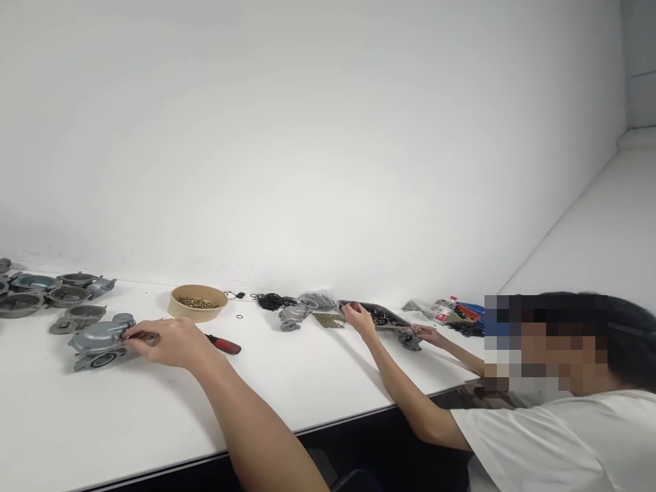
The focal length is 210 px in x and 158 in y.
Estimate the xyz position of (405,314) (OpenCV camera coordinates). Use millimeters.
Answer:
(368, 451, 1125)

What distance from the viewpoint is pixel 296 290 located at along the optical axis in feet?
2.953

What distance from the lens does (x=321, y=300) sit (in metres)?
0.854

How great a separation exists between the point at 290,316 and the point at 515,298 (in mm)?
618

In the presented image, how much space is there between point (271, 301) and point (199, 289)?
0.234 meters

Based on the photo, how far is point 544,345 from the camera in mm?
614

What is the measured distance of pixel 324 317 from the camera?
0.800 meters

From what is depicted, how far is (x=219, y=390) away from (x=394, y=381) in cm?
41.7

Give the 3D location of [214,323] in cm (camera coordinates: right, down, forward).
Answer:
(-29.4, 26.3, 50.3)

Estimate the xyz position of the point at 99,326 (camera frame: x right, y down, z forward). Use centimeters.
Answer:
(-34.1, 16.0, 26.2)

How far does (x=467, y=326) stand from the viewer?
4.876ft

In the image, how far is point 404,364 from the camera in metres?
0.756

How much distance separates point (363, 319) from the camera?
0.652m

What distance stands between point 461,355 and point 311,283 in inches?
24.70

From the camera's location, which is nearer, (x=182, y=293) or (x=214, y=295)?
(x=182, y=293)

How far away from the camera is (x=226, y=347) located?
420 millimetres

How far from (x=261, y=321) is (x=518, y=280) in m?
2.195

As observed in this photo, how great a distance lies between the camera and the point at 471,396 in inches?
47.99

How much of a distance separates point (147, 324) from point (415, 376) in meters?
0.797
